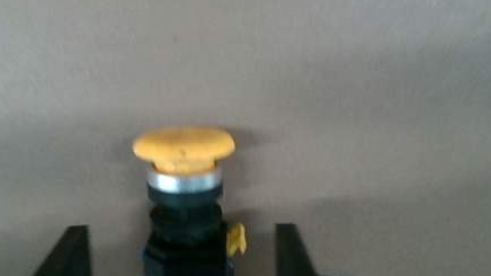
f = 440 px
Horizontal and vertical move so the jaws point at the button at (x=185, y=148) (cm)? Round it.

0 centimeters right and 4 centimeters up should do it.

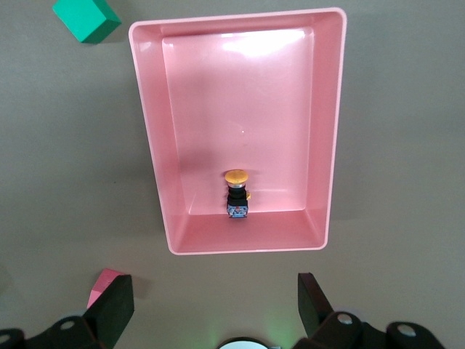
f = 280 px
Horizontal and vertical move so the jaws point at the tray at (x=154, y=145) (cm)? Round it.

10 centimeters left and 7 centimeters up should do it.

